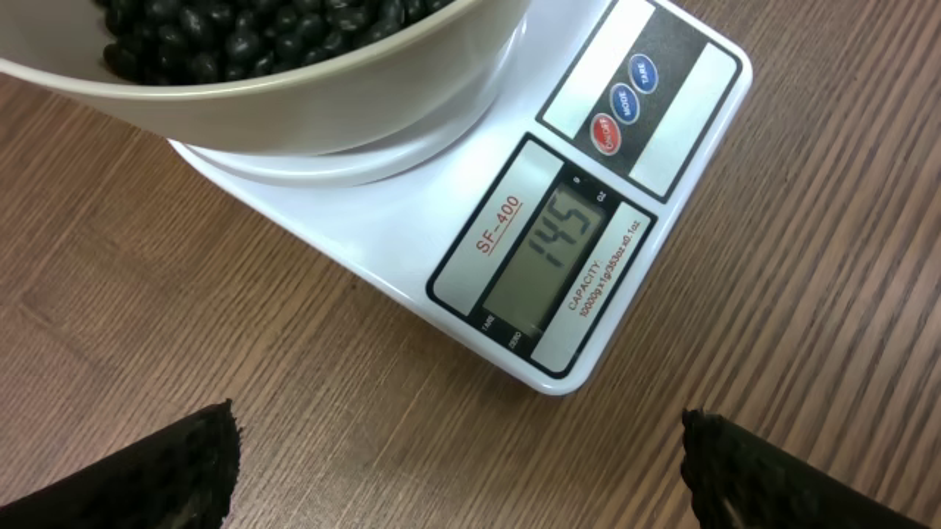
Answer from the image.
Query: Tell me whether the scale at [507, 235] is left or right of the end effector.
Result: right
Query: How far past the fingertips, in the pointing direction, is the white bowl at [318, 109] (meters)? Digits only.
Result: 0.029
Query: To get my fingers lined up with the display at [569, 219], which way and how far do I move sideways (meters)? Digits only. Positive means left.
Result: -0.034
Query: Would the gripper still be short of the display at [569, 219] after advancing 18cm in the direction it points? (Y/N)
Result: N
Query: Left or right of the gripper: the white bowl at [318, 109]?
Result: left
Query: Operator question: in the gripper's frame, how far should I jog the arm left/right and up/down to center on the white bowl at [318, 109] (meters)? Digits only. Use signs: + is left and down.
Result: [0.030, -0.058]
